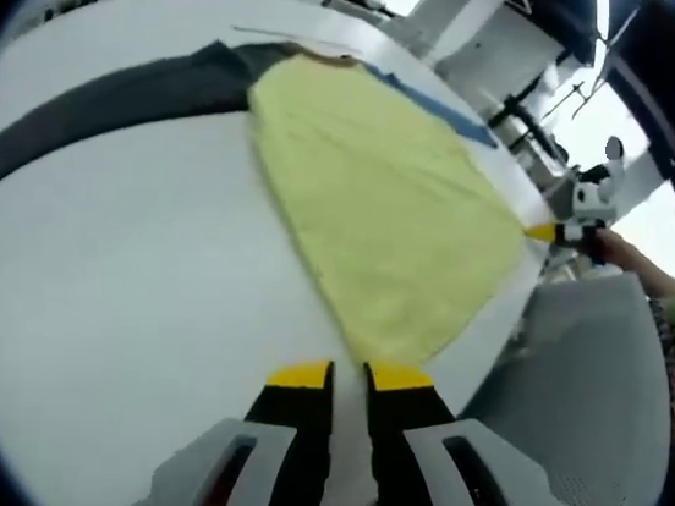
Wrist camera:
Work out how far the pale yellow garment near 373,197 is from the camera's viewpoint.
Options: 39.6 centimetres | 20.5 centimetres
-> 20.5 centimetres
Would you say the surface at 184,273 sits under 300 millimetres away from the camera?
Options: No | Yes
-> Yes
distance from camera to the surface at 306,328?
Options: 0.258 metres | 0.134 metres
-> 0.134 metres
